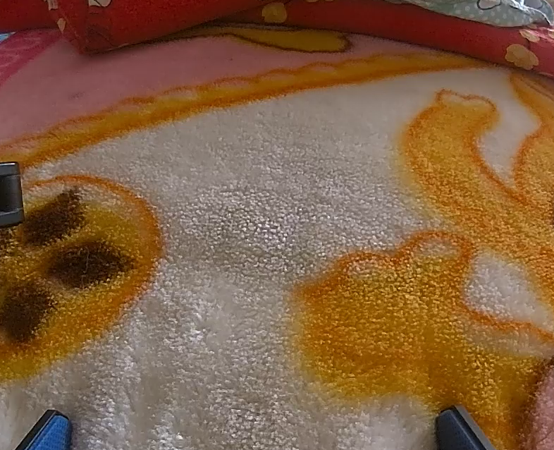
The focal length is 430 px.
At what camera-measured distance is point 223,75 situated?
22.9 centimetres

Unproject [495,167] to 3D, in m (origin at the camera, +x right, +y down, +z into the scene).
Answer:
(0.100, -0.030, 0.182)

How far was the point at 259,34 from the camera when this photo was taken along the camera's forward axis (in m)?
0.274

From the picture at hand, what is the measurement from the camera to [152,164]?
173 millimetres

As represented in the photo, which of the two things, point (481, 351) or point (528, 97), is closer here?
point (481, 351)

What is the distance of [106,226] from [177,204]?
0.089 ft

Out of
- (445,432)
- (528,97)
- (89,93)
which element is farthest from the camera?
(528,97)

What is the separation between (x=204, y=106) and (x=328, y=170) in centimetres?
7.3

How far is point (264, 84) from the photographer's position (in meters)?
0.222

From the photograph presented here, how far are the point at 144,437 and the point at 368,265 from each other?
0.282 ft

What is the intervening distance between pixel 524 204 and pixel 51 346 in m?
0.187

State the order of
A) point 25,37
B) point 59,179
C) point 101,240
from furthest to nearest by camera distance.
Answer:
point 25,37 → point 59,179 → point 101,240

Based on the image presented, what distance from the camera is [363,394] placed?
10.7 cm

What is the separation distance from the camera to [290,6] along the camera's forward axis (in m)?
0.278

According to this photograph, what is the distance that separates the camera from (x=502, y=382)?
0.360ft

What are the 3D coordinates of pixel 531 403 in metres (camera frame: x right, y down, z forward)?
(0.077, 0.049, 0.105)

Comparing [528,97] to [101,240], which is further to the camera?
[528,97]

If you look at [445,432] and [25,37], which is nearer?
[445,432]

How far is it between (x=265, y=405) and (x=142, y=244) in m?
0.070

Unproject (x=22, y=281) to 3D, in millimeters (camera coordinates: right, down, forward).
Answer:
(-87, 16, 130)

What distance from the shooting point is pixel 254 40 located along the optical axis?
0.873 ft

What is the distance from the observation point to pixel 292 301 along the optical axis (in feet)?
0.421

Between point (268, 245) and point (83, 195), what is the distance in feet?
0.254
